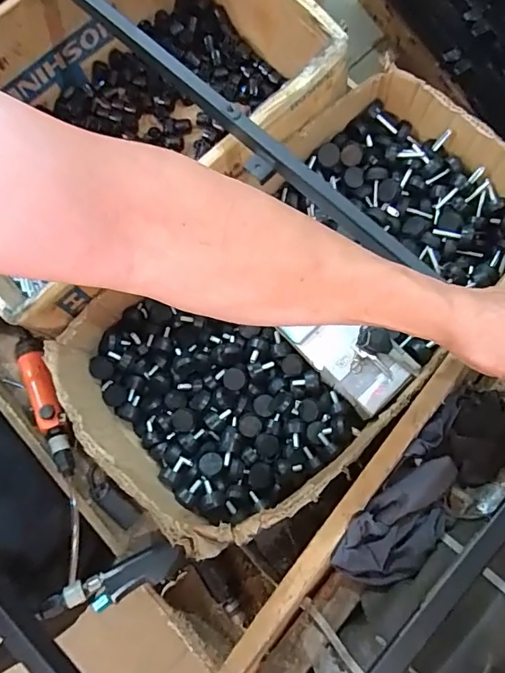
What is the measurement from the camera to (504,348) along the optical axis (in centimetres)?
36.6

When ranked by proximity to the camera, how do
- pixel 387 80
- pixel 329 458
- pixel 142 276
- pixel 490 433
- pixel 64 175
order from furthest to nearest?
1. pixel 387 80
2. pixel 329 458
3. pixel 490 433
4. pixel 142 276
5. pixel 64 175

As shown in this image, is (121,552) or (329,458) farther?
(121,552)

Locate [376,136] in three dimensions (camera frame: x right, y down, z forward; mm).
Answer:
(176, -282, 666)

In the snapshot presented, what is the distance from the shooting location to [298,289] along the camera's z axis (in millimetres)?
345

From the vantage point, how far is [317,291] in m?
0.349

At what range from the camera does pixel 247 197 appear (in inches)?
12.81

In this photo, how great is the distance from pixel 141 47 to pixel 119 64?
9.77 inches

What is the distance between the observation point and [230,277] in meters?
0.325

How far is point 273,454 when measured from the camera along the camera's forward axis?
22.92 inches

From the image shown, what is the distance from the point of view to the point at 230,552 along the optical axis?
643mm

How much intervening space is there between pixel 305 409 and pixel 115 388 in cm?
24.4

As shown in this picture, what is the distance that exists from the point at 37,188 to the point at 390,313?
255 millimetres

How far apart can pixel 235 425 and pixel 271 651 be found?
23.7cm

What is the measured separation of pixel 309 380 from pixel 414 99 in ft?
1.291

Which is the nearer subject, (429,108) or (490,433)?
(490,433)

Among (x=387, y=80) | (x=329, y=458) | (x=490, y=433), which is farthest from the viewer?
(x=387, y=80)

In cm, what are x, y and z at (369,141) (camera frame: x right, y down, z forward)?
(16.5, -27.6, 66.8)

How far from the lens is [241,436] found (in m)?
0.589

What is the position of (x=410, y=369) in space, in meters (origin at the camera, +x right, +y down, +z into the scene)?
(0.183, 0.037, 0.543)

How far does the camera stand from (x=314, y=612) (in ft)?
1.532

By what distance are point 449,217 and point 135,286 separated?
0.473m

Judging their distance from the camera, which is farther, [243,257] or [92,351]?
[92,351]
